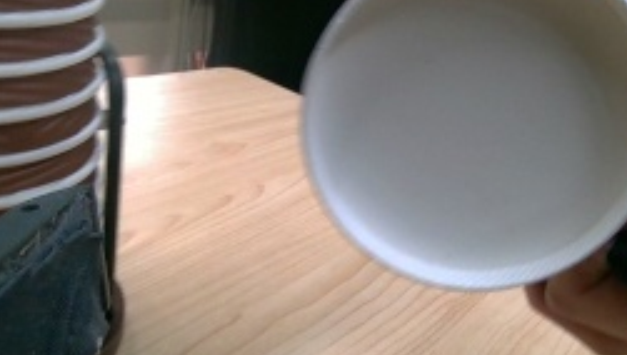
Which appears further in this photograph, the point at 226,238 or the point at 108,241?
the point at 226,238

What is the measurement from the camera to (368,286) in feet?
1.065

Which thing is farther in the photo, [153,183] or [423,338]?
[153,183]

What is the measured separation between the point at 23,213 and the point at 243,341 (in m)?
0.202

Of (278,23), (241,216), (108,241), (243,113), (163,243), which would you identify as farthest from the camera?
(278,23)

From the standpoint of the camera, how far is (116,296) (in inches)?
10.05

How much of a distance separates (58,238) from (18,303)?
0.037ft

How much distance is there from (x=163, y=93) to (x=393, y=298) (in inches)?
13.71

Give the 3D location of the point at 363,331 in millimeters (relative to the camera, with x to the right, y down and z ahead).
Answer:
(27, 82, 287)

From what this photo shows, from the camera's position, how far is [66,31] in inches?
6.50

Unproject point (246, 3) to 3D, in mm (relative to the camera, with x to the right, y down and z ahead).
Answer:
(-188, -484, 1525)

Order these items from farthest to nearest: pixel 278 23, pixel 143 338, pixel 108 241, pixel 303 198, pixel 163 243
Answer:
1. pixel 278 23
2. pixel 303 198
3. pixel 163 243
4. pixel 143 338
5. pixel 108 241

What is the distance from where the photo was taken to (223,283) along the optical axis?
30.0 cm

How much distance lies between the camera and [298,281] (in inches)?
12.41

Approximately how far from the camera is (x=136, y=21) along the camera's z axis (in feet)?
5.884

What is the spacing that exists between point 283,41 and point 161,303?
135.9 cm

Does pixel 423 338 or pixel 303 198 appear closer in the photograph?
pixel 423 338

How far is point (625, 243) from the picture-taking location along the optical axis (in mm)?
156

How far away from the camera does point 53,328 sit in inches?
2.82

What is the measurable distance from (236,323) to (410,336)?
0.095m

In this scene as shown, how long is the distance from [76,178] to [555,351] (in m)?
0.268

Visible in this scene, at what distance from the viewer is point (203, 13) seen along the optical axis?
1.965 m

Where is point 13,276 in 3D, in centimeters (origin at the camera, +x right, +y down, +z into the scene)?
(-3.6, 1.2, 6.4)
